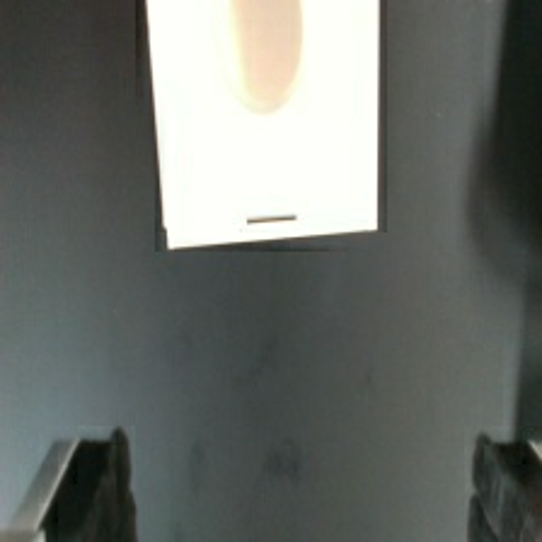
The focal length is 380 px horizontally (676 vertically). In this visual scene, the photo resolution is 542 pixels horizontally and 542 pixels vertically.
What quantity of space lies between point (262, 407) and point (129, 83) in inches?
3.87

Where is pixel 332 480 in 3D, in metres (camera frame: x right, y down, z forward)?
(0.028, 0.058, 0.183)

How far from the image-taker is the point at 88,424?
0.588 ft

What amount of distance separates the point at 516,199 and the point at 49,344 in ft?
0.69

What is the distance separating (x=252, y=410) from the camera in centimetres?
17.8

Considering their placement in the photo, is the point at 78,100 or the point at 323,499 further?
the point at 323,499

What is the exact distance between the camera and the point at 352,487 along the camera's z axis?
18.4 centimetres

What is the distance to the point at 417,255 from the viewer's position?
168 mm

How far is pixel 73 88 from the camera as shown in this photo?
15.9 centimetres

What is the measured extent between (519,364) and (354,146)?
95 millimetres

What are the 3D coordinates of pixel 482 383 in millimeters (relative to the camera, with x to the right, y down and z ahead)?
(96, 30, 177)

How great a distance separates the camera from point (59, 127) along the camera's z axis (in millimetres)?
161

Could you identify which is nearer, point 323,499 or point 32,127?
point 32,127

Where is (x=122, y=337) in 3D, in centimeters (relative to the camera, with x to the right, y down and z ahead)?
(-6.9, 1.8, 17.4)

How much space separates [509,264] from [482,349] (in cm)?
2.4

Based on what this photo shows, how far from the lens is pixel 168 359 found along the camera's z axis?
0.17 metres

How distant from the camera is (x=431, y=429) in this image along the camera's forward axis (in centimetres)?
18.0

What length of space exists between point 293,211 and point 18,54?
120 millimetres

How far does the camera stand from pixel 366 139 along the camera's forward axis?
163mm

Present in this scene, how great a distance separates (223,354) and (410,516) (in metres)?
0.10
